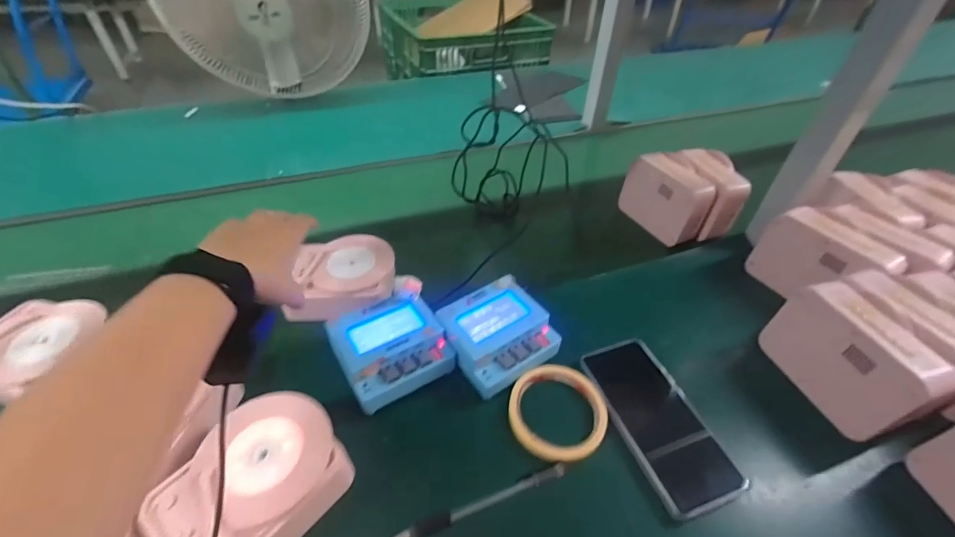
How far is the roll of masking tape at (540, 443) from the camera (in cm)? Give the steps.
Edge pixels: (507, 413), (608, 413)
Physical size ≈ 9.9 cm
Size in the image = 608 − 507 = 101 px
Focal length ≈ 410 px
Distance = focal length × physical size / size in the image = 410 × 9.9 / 101 = 40.2 cm
